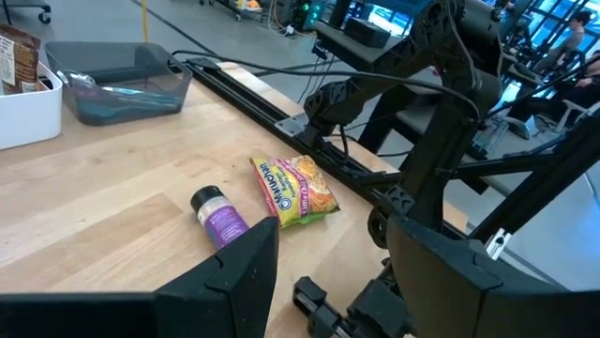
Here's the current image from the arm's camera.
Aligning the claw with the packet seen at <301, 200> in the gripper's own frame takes 0.013 m left and 0.148 m down.
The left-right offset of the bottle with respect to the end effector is 0.115 m left.
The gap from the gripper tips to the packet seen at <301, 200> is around 0.366 m.
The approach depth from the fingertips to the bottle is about 0.242 m.
